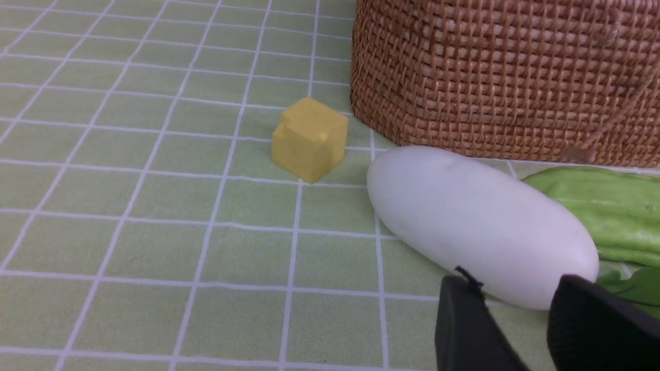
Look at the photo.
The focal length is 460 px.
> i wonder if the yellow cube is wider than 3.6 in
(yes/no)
No.
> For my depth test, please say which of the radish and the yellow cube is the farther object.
The yellow cube.
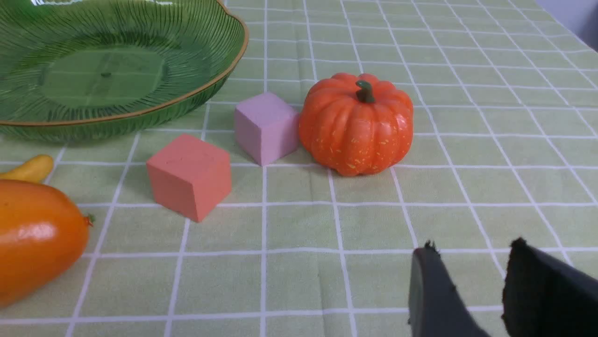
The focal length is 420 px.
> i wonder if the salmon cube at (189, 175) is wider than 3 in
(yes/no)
No.
